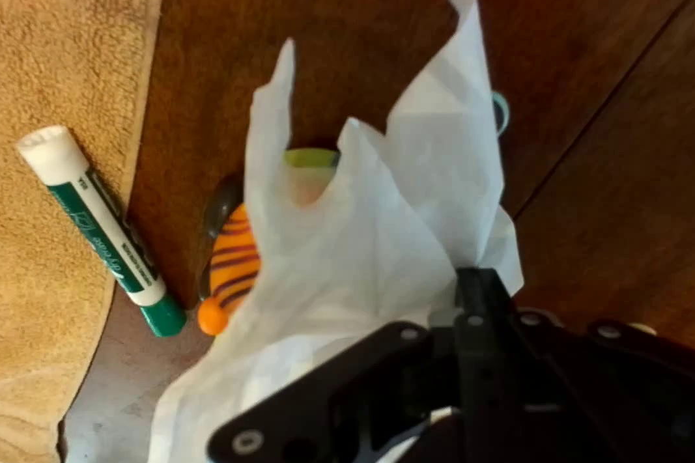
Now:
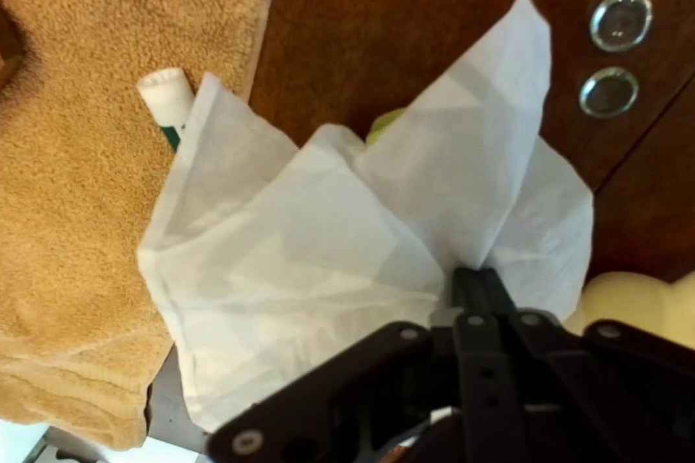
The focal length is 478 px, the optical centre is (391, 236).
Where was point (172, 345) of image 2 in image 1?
[81, 385]
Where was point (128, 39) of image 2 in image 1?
[7, 96]
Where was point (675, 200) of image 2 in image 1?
[555, 274]
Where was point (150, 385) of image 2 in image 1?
[60, 422]
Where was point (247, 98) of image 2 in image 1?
[135, 158]
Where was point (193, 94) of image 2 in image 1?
[81, 151]
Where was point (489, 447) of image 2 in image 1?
on the gripper
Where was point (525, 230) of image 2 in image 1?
[389, 311]
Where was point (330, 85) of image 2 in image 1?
[217, 151]
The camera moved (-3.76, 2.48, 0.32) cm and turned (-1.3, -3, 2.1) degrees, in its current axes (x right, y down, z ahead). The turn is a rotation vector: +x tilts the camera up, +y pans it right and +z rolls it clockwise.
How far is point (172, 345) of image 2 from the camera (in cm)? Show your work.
In image 1: (81, 385)
Lens distortion: small
With the camera's turn undone = (81, 385) rotated by (1.3, 3, -2.1) degrees = (123, 379)
Disparity in x = 123 - 172 = -49 px
Pixels from centre = 123 - 391 = -268 px
Depth = (focal length · move right - pixels from centre · move ahead) / disparity = (478 · (-3.76) - (-268) · 0.32) / (-49) = (-1797.28 - (-85.76)) / (-49) = -1711.52 / (-49) = 34.9 cm
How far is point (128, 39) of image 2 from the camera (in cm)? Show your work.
In image 1: (7, 96)
Lens distortion: small
With the camera's turn undone = (7, 96) rotated by (1.3, 3, -2.1) degrees = (39, 103)
Disparity in x = 39 - 128 = -89 px
Pixels from centre = 39 - 391 = -352 px
Depth = (focal length · move right - pixels from centre · move ahead) / disparity = (478 · (-3.76) - (-352) · 0.32) / (-89) = (-1797.28 - (-112.64)) / (-89) = -1684.64 / (-89) = 18.9 cm
